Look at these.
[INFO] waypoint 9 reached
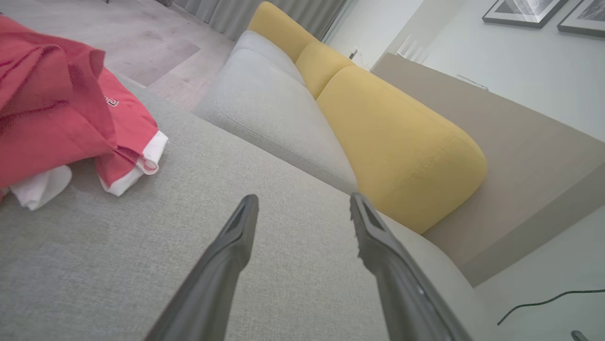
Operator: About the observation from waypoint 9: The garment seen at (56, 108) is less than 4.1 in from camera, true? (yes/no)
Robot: no
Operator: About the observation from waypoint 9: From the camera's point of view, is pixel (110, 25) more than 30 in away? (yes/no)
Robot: yes
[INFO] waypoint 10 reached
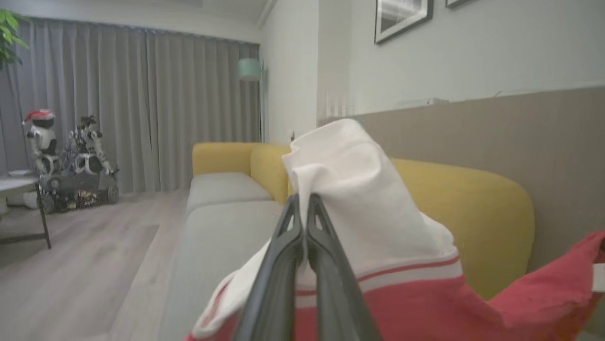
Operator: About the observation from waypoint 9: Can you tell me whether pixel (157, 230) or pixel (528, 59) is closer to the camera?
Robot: pixel (157, 230)
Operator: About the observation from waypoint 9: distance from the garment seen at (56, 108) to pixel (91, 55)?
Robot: ~1.8 in
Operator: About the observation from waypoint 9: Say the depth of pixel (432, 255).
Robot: ~24.1 in
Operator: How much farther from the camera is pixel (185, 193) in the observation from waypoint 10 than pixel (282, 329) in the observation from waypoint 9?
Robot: 111.3 in
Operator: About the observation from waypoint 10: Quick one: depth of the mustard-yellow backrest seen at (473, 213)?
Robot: ~19.3 in
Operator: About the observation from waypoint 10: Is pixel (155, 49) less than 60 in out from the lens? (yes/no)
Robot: no
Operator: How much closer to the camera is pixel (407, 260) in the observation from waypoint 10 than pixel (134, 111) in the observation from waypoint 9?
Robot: 5.9 in
